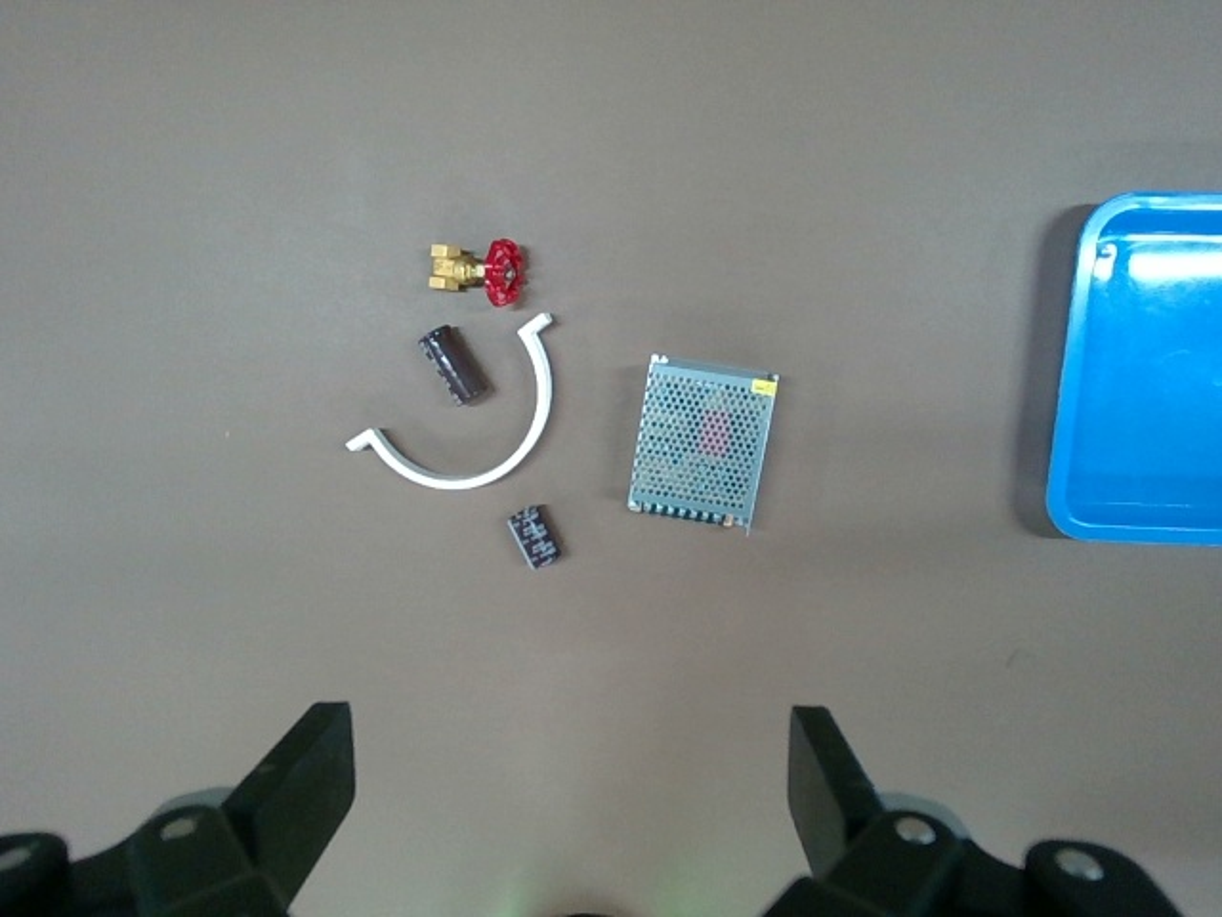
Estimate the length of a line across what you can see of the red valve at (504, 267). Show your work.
Physical span ≈ 4.8 cm
Opposite edges: (504, 239), (504, 304)
Apparent span = 304 − 239 = 65 px
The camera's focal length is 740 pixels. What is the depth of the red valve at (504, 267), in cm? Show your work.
Depth = focal length × physical span / apparent span = 740 × 4.8 / 65 = 54.6 cm
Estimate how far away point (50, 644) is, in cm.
68.0
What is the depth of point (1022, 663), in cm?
63.1
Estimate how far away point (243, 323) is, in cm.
62.0
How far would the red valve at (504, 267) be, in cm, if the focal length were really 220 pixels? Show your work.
Depth = focal length × physical span / apparent span = 220 × 4.8 / 65 = 16.2 cm
